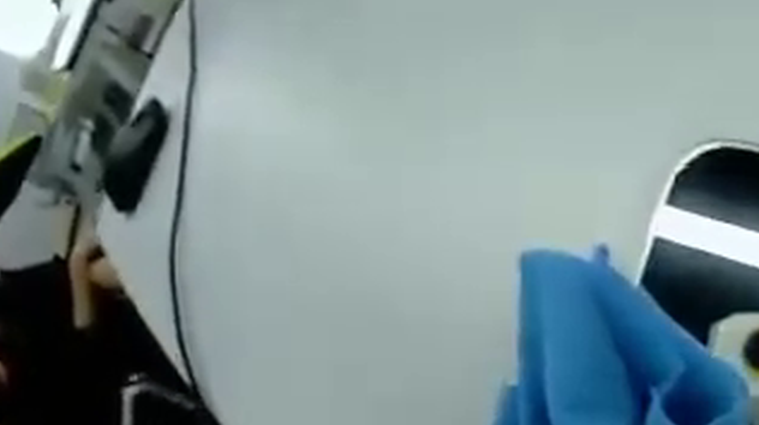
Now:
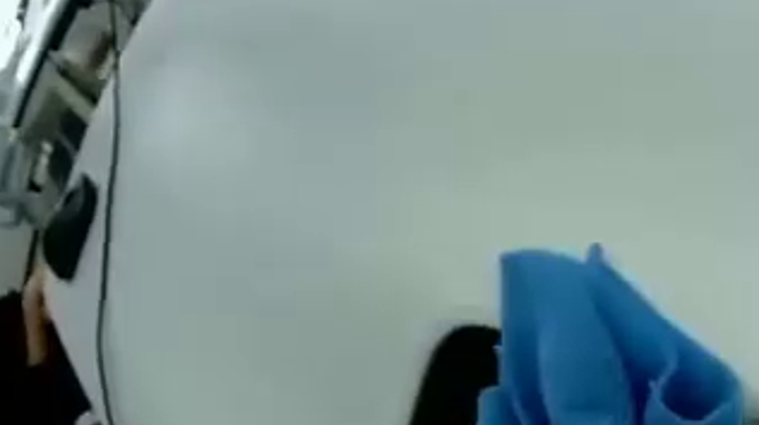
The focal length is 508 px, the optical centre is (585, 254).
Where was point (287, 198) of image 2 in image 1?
[447, 56]
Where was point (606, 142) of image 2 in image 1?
out of view
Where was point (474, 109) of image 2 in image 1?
out of view
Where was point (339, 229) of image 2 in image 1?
[526, 75]
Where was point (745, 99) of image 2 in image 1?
out of view
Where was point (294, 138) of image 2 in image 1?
[450, 2]
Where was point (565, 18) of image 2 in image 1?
out of view
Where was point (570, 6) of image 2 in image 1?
out of view
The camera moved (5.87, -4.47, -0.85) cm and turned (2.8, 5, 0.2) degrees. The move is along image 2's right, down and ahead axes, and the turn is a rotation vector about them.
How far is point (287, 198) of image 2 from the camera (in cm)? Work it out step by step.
In image 1: (447, 56)
Lens distortion: too large to triangulate
Estimated depth ~ 19.2 cm
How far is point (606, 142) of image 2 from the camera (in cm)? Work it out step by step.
In image 1: out of view, so can't triangulate
Estimated depth ~ 15.8 cm
